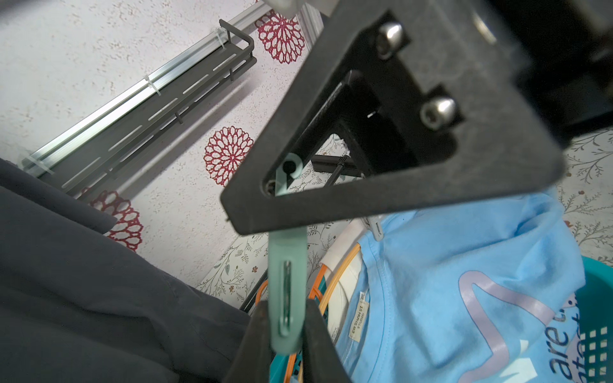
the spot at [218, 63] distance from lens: 48.7 cm.
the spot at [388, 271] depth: 26.7 cm.
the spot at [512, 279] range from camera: 19.0 cm.
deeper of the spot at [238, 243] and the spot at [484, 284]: The spot at [238, 243].
